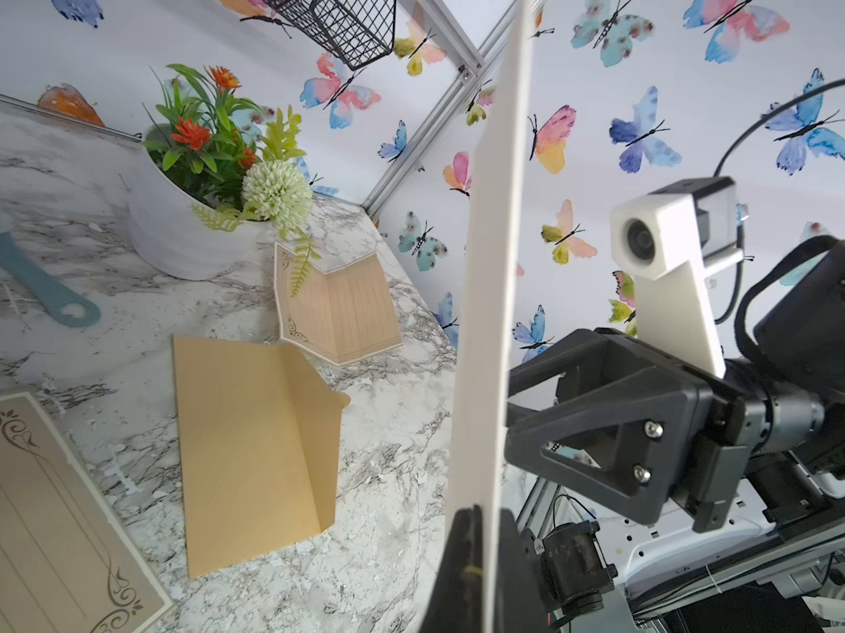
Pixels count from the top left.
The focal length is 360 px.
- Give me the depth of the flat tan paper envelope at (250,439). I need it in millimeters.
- Roughly 370 millimeters.
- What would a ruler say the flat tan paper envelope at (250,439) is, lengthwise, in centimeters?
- That's around 22.0 centimeters.
